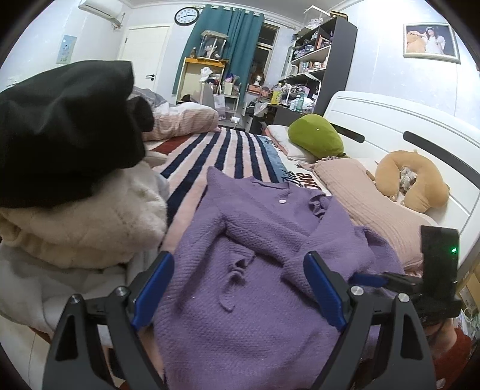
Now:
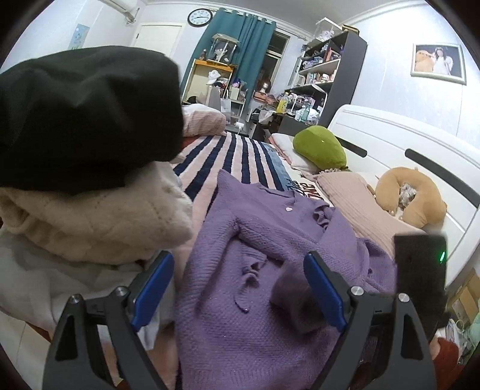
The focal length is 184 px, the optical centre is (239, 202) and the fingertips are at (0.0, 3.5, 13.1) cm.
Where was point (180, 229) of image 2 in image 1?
[145, 232]
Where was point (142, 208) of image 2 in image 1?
[107, 215]
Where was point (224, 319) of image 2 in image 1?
[206, 319]
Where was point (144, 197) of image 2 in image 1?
[109, 204]
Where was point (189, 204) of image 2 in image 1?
[162, 206]
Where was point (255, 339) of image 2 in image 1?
[238, 339]
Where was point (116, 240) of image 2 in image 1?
[90, 246]
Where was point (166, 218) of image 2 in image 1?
[130, 222]
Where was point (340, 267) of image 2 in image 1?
[335, 259]
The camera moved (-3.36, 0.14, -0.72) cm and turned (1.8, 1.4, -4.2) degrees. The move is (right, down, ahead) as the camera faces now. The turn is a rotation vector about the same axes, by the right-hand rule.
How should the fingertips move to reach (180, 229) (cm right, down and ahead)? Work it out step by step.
Match in image 1: (145, 232)
Lens distortion: too large to triangulate
Estimated depth ≈ 13.5 cm
Right of the camera ≈ -4.5 cm
Down from the camera ≈ 2.0 cm
From the fingertips = (right, down, depth) − fingertips = (-4.5, 2.0, 13.5) − (0.0, 3.5, 13.1) = (-4.5, -1.5, 0.4) cm
Between the fingers? maybe
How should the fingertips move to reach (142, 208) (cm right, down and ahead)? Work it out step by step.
Match in image 1: (107, 215)
Lens distortion: too large to triangulate
Estimated depth ≈ 11.6 cm
Right of the camera ≈ -6.8 cm
Down from the camera ≈ 0.4 cm
From the fingertips = (right, down, depth) − fingertips = (-6.8, 0.4, 11.6) − (0.0, 3.5, 13.1) = (-6.8, -3.1, -1.5) cm
Between the fingers? no
